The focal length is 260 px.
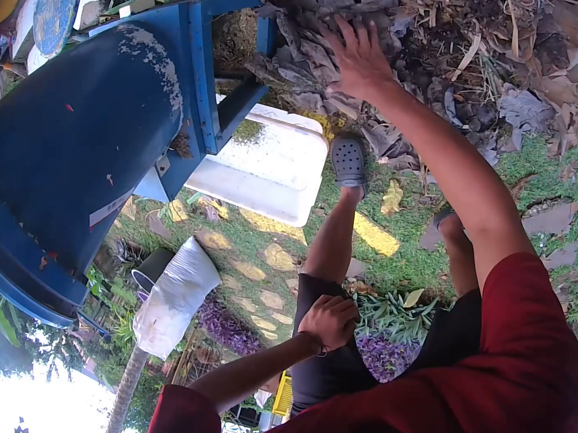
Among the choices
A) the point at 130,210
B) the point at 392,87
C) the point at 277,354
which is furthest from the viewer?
the point at 130,210

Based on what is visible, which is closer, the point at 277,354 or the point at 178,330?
the point at 277,354

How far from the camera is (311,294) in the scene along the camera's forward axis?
0.55m

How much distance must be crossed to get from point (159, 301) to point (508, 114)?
1.90 m

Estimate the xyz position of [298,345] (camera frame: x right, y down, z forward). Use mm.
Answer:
(12, 255, 458)

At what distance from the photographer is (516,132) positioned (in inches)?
18.21

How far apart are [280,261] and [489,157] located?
3.936 ft

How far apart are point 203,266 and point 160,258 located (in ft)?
1.62

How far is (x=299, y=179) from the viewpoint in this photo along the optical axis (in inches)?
40.07

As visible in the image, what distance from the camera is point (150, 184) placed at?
0.46 m

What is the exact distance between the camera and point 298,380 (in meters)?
0.49

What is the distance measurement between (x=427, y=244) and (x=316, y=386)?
2.655 ft

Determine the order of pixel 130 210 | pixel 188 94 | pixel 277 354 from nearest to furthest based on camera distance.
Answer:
pixel 188 94 < pixel 277 354 < pixel 130 210

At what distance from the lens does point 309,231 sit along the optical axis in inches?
47.31

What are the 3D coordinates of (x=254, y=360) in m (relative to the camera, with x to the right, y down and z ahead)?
(-0.069, 0.255, 0.400)

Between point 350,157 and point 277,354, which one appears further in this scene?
point 350,157

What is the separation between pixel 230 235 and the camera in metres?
1.49

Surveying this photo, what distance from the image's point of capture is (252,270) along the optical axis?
5.600 feet

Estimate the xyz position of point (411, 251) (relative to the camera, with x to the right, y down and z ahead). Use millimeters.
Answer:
(569, 167, 1083)

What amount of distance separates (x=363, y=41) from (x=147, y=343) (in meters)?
1.76

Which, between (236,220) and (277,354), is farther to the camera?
(236,220)

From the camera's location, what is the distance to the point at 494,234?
0.21 metres

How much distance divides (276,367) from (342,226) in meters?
0.46
